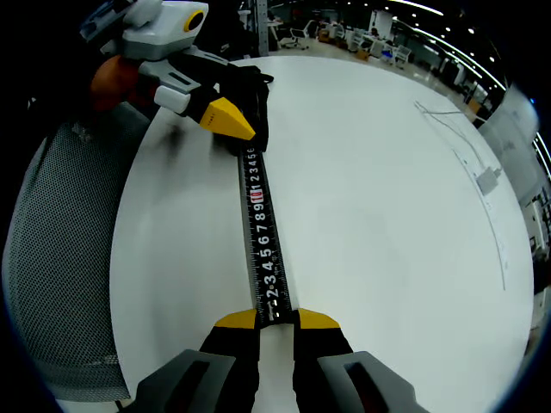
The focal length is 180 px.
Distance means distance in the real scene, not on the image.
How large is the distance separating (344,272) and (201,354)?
117 mm

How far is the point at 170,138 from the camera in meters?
0.218

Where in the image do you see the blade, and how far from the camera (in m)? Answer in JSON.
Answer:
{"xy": [263, 231], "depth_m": 0.130}

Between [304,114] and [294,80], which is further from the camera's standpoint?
[294,80]

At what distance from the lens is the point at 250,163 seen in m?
0.169

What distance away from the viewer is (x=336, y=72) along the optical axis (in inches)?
12.08

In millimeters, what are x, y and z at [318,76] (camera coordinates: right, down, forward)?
(88, -307, 298)

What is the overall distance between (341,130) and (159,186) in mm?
230

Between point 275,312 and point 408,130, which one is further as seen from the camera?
point 408,130

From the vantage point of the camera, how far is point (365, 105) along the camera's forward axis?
23.0 cm

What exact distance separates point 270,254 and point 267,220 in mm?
27

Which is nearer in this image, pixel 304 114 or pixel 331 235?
pixel 331 235

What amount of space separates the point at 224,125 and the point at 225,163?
0.053 meters

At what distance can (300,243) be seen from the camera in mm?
145

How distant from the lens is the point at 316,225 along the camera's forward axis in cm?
15.1

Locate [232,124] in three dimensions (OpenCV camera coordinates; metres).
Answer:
(-0.040, -0.082, 0.140)

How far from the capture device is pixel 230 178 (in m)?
0.177

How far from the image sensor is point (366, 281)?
13.0cm
